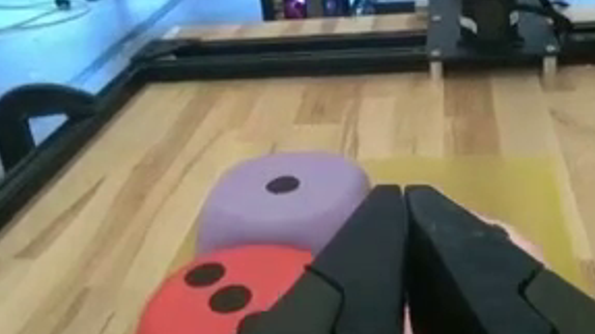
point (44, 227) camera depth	19.8 in
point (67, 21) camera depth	156.5 in
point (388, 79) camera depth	25.6 in
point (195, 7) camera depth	151.5 in
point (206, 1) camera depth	155.2 in
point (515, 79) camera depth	24.1 in
